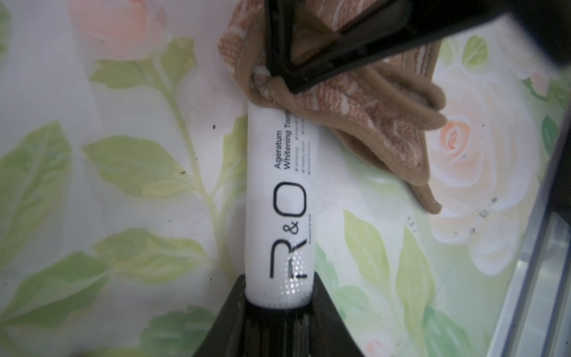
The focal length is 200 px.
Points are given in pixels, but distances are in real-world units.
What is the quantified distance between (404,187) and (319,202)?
0.189ft

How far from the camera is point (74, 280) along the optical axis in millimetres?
82

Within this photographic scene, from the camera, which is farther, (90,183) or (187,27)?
(187,27)

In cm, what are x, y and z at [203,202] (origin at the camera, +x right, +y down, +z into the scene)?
(-3.8, 1.3, 9.8)

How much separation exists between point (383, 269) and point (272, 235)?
7.7 centimetres

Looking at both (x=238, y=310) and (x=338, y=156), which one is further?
(x=338, y=156)

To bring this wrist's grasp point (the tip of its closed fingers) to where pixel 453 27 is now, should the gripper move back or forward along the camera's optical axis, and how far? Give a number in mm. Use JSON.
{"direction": "back", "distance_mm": 46}

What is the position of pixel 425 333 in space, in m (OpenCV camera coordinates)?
(0.082, 0.084, 0.113)

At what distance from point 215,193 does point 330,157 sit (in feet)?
0.22

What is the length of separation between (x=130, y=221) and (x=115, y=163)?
0.086 feet

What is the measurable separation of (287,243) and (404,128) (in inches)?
3.25

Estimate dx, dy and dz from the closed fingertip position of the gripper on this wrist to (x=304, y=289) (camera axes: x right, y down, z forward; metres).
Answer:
(0.009, -0.009, -0.019)

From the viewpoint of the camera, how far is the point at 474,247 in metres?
0.13

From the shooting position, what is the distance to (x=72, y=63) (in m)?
0.10

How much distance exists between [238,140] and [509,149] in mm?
200

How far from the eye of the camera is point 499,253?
0.436ft

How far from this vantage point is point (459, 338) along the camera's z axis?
11.7 cm

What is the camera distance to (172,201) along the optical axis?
0.10m

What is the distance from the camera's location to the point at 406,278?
4.54 inches

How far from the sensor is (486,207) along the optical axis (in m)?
0.14

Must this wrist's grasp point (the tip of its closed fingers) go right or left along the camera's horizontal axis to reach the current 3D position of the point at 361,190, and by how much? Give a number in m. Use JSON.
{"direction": "right", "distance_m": 0.047}

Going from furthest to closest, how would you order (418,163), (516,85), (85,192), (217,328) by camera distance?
1. (516,85)
2. (418,163)
3. (85,192)
4. (217,328)

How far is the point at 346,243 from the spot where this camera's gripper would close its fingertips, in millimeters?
42

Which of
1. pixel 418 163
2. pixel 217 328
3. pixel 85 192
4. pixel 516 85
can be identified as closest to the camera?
pixel 217 328

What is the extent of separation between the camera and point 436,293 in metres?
0.12

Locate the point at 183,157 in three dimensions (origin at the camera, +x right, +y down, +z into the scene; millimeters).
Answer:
(-49, -8, 99)

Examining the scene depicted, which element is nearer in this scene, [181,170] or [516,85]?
[181,170]
